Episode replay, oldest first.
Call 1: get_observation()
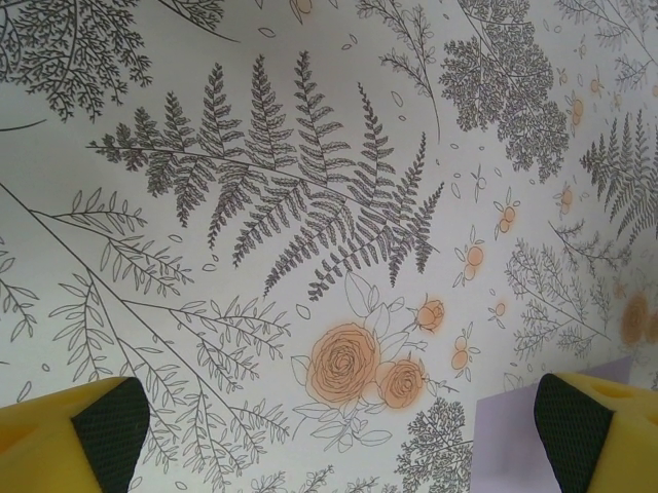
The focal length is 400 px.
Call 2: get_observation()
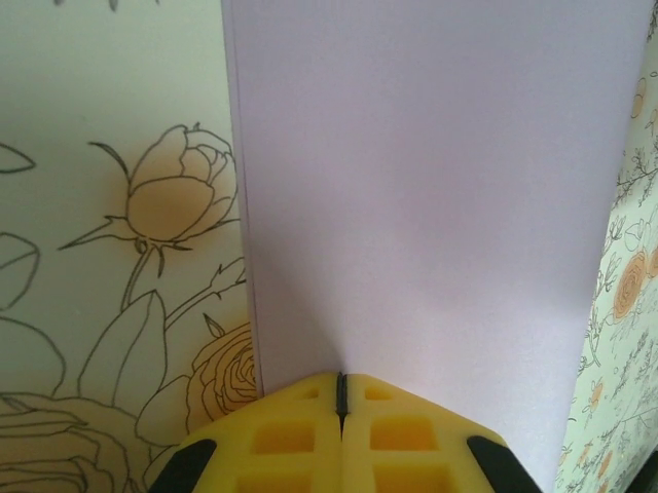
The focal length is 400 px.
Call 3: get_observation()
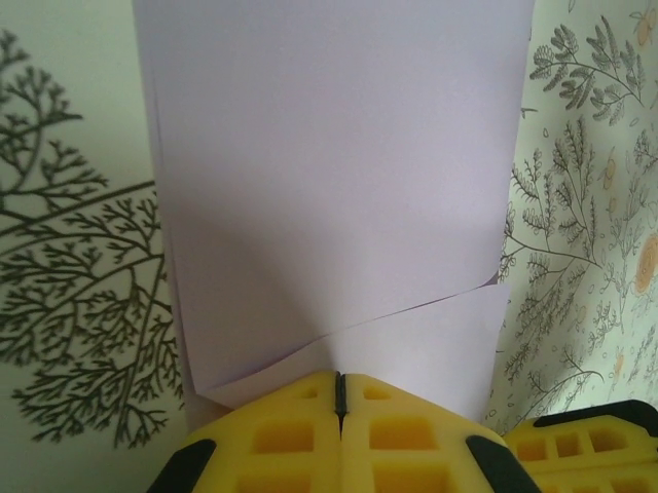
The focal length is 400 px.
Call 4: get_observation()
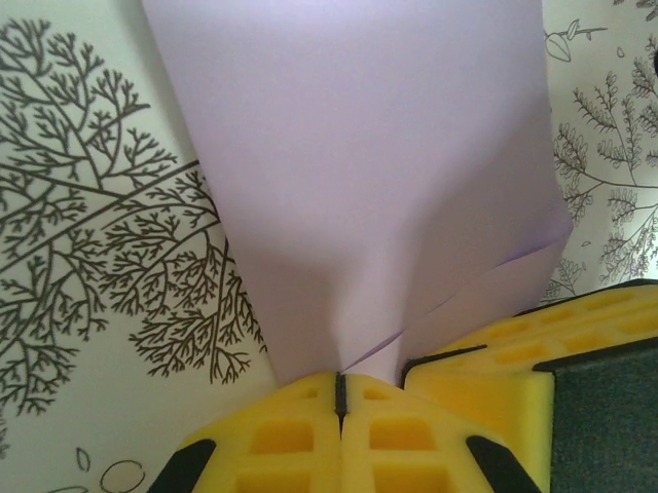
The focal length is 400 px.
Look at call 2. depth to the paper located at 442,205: 9.8 centimetres
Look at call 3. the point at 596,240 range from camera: 18.7 centimetres
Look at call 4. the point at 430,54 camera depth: 9.0 centimetres
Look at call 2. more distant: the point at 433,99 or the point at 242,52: the point at 433,99
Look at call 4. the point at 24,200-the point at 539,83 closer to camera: the point at 24,200
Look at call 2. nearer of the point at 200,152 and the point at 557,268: the point at 200,152
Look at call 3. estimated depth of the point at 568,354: 19.2 centimetres
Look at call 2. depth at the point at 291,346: 8.2 centimetres
